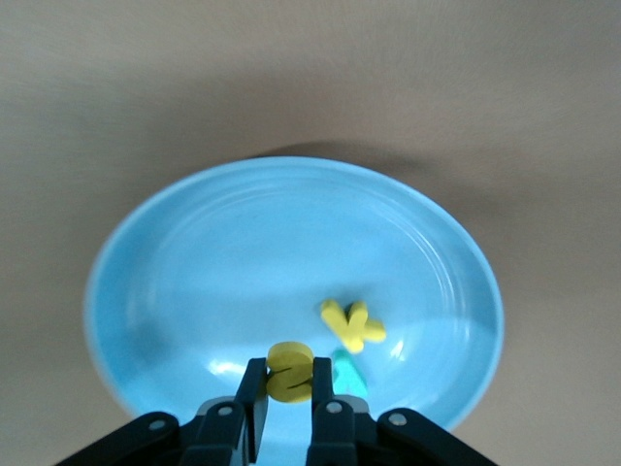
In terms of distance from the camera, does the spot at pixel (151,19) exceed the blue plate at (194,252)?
no
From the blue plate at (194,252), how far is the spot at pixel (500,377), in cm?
That's roughly 18.9 cm.
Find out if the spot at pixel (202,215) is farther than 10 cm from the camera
yes
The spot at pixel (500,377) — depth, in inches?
Roughly 8.7 in from the viewpoint.
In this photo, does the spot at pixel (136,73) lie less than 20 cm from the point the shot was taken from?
yes
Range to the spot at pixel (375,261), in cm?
About 18.0 cm.
